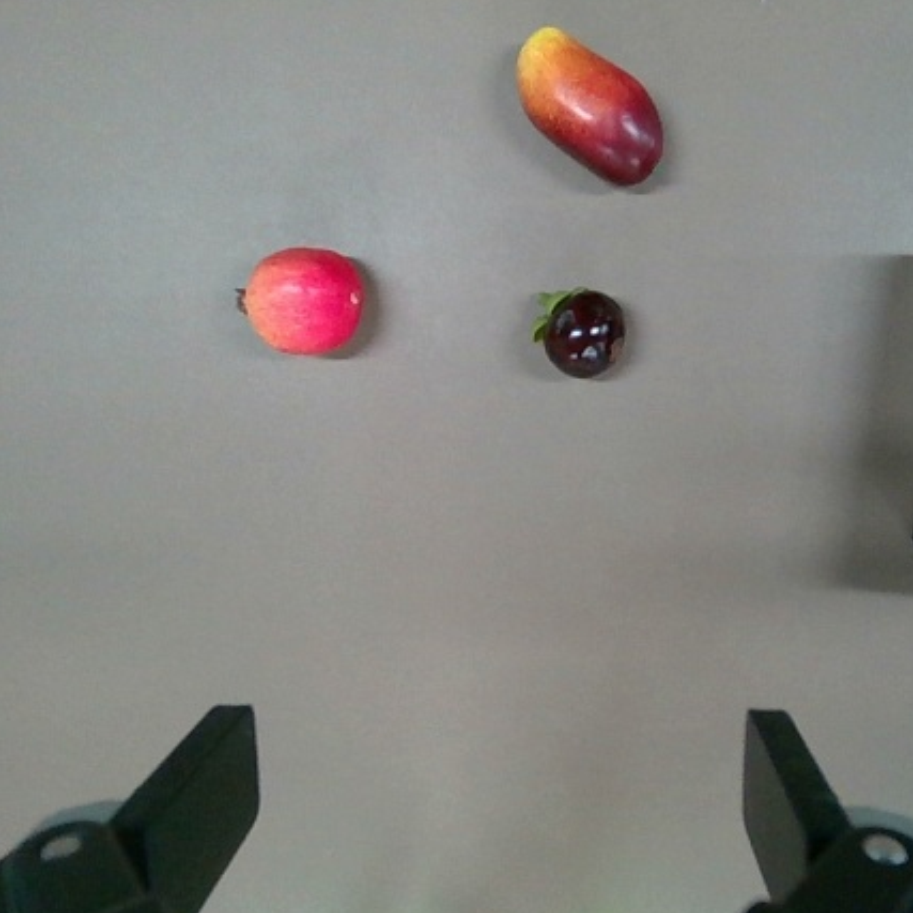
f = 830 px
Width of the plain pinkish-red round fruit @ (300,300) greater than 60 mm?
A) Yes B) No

A

